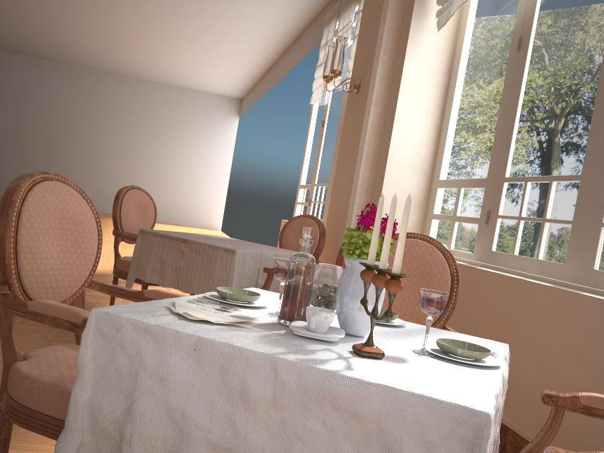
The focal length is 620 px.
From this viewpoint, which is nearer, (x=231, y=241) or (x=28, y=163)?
(x=231, y=241)

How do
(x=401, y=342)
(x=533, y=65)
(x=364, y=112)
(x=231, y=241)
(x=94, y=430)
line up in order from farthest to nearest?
(x=364, y=112) > (x=231, y=241) > (x=533, y=65) > (x=401, y=342) > (x=94, y=430)

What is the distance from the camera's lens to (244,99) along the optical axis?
17.9 meters

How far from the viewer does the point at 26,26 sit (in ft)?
44.6

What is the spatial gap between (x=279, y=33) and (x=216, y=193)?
27.1 ft

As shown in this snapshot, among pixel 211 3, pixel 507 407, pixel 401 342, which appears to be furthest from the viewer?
pixel 211 3

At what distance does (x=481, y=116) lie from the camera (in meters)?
3.87

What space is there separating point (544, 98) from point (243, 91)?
47.8 ft

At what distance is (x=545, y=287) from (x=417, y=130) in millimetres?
1903

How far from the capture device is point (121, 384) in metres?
1.19

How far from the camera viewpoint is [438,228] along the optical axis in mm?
4189

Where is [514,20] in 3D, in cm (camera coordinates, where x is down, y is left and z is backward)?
(-120, -124, -368)

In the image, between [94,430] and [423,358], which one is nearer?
[94,430]

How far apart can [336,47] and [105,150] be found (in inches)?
571

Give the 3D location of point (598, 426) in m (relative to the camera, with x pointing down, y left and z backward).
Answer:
(0.74, -1.09, -2.29)

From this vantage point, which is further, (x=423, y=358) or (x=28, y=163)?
(x=28, y=163)

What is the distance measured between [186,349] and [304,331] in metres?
0.25

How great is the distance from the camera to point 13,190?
64.6 inches

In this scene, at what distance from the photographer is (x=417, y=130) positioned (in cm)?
436

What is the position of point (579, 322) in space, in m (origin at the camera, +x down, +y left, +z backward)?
(0.38, -1.10, -2.48)

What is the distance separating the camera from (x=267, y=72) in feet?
46.6

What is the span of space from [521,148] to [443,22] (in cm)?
123

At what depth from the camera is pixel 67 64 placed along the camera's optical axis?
686 inches
